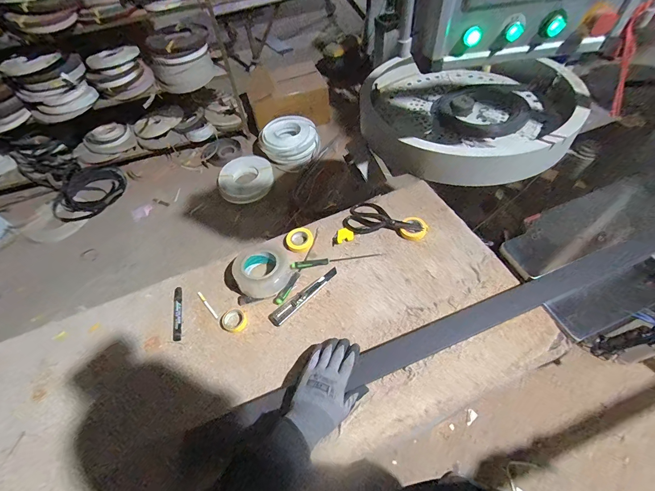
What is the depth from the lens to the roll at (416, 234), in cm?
77.9
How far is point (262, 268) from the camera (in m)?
0.694
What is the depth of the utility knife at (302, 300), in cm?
70.4
